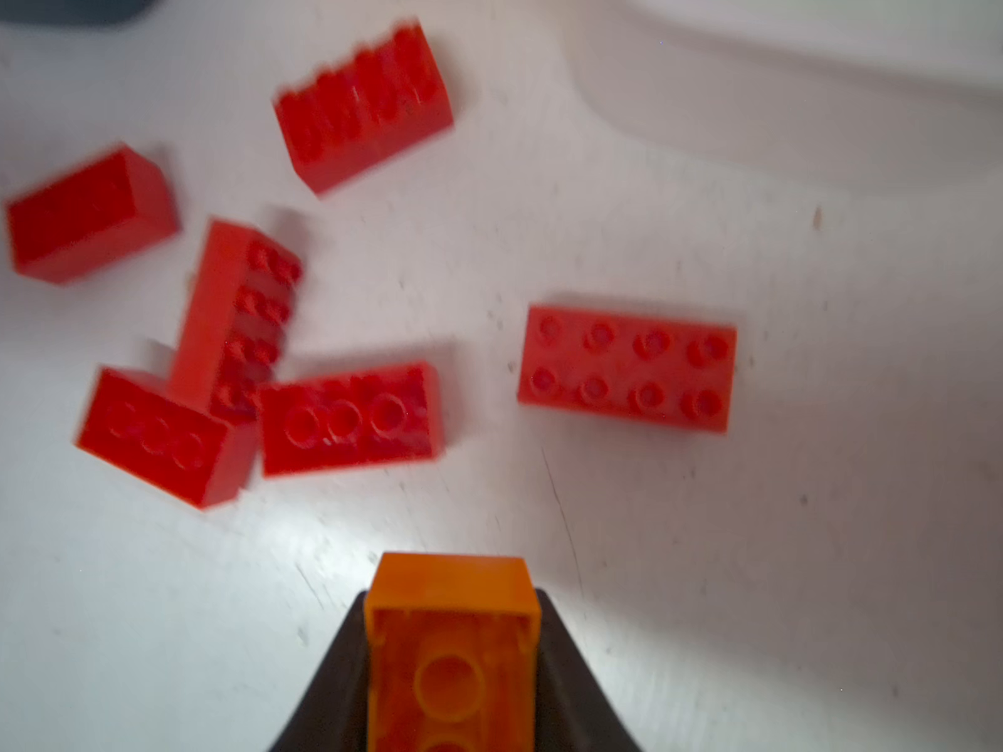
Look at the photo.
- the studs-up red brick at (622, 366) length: 63mm
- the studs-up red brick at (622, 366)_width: 30mm
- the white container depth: 140mm
